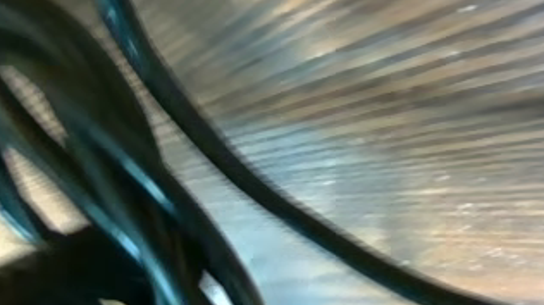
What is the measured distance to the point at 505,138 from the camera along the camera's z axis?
96mm

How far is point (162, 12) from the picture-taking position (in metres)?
0.110

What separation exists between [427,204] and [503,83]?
4.6 cm

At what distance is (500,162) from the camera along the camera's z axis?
10.2 cm

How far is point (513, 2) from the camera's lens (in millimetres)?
73

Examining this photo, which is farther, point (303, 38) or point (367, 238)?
point (367, 238)

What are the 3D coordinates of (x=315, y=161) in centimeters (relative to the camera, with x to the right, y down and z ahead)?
(1.0, 0.2, 13.3)

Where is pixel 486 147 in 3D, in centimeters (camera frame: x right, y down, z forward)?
(3.7, -0.1, 10.0)

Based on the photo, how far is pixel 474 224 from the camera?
124mm

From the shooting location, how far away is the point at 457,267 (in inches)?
5.81

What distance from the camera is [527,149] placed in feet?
0.313

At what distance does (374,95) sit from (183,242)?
0.043 metres

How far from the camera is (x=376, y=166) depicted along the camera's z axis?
12.3 centimetres

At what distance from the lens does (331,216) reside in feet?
0.515

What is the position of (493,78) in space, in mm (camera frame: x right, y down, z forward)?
(32, -11, 86)

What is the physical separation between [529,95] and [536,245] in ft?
0.158

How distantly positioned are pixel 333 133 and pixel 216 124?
0.116 feet

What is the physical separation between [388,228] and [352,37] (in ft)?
0.227

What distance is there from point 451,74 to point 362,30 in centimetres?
1.5
